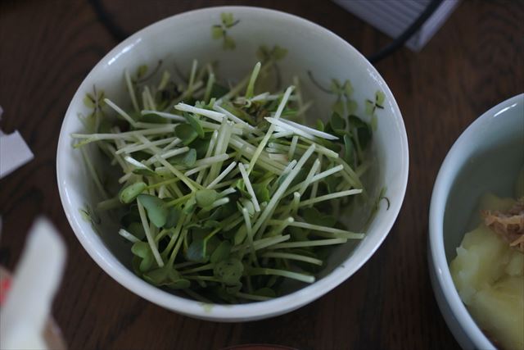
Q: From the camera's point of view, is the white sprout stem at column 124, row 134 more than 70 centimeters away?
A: no
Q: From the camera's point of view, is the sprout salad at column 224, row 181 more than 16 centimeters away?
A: yes
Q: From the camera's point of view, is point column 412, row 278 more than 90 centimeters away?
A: no
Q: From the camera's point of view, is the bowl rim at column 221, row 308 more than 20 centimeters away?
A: yes
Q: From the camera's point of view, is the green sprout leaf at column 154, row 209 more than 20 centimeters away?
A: yes
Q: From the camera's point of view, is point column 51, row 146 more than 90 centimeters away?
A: no
